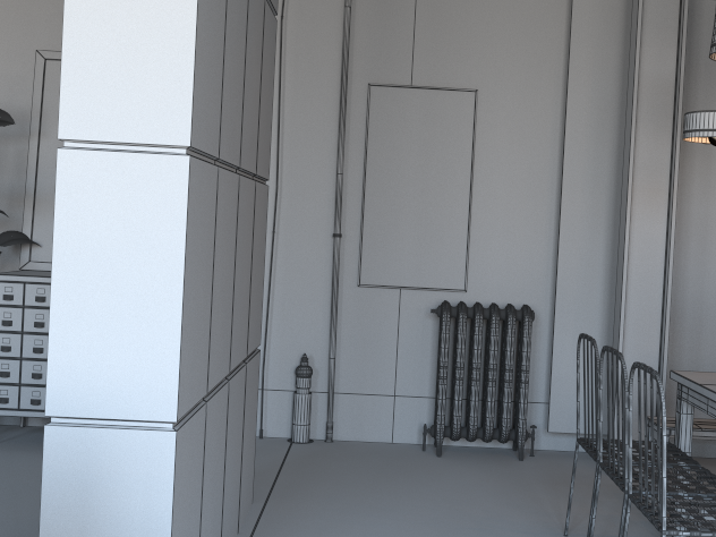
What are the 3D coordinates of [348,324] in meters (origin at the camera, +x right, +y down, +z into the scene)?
(-0.06, 0.37, 6.64)

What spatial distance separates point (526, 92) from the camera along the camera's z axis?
655 centimetres

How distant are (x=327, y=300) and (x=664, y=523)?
3.64 metres

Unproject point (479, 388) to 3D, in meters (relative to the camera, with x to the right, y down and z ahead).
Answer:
(0.81, 0.79, 6.63)

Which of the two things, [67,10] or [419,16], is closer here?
[67,10]

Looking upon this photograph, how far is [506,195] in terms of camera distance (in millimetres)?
6581

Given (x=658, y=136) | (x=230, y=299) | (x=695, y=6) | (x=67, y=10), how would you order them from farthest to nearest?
(x=695, y=6), (x=658, y=136), (x=230, y=299), (x=67, y=10)

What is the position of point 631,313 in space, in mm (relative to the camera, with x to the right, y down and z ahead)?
(1647, 270, 5970)

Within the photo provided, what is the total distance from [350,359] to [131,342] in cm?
369

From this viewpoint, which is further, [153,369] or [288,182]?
[288,182]

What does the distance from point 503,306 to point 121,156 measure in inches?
158

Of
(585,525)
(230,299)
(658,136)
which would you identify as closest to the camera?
(230,299)

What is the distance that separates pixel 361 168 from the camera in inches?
260

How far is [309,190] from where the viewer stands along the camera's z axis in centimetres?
661

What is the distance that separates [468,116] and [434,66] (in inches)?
15.6

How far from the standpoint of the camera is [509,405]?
6.29 meters

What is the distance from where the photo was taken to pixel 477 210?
6.59 meters

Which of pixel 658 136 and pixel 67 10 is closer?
pixel 67 10

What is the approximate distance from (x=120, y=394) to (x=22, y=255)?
12.5ft

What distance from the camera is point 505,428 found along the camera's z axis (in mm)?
6293

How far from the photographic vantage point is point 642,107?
5921 mm

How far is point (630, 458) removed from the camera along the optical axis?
3.70 meters

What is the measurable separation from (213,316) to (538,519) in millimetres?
2276
